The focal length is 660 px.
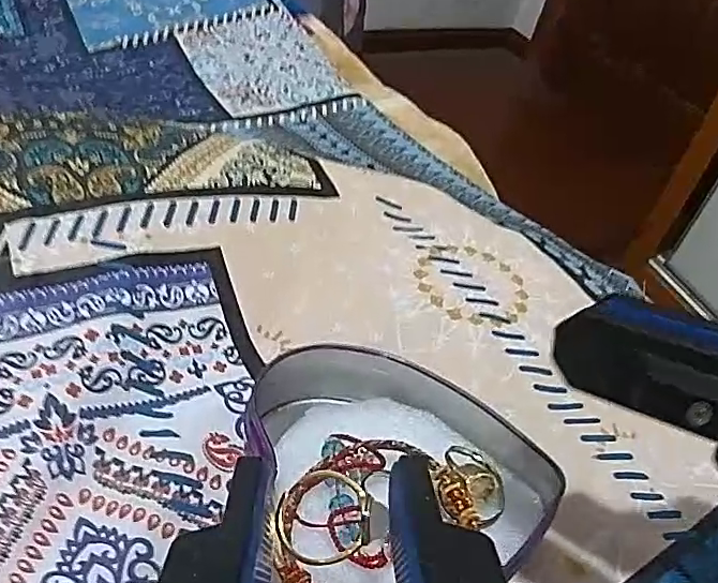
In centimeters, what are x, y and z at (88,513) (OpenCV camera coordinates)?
(-8.3, 6.8, 18.2)

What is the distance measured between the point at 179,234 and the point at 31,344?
7.8cm

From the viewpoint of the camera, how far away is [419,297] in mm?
282

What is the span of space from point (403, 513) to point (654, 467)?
0.556ft

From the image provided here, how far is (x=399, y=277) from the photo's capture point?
0.953 feet

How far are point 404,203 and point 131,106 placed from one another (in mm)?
278

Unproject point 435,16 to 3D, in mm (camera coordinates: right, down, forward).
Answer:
(240, -845, 1900)

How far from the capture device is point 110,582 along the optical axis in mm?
168

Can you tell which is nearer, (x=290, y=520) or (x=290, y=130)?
(x=290, y=520)

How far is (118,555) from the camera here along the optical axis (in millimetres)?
175

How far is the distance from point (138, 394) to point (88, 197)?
91 millimetres

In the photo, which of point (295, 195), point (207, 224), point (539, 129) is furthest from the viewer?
point (539, 129)

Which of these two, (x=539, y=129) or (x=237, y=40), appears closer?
(x=237, y=40)

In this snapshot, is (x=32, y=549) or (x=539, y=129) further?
(x=539, y=129)

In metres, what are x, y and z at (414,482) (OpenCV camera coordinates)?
(0.010, 0.033, 0.111)

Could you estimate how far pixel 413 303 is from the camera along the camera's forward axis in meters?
0.279

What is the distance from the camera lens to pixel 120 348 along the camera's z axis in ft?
0.728

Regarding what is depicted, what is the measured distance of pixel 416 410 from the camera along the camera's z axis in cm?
21.6

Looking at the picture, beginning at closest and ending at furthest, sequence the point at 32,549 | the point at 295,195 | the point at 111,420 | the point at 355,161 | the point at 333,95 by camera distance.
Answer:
1. the point at 32,549
2. the point at 111,420
3. the point at 295,195
4. the point at 355,161
5. the point at 333,95

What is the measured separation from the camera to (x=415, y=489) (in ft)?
0.359

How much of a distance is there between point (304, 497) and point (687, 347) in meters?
0.115

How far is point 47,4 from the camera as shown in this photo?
567 mm

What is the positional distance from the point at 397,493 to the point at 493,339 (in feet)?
0.555
